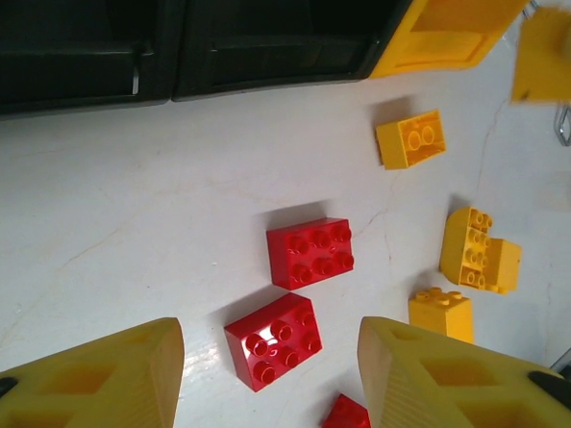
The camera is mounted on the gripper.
How far are the gripper fingertips from the narrow red lego at (277, 337)?
My estimate: 4.3 in.
I need to center on the studded red lego at (347, 414). Shift left or right?
My answer: right.
camera to the studded red lego at (347, 414) distance pls
Approximately 9.2 in.
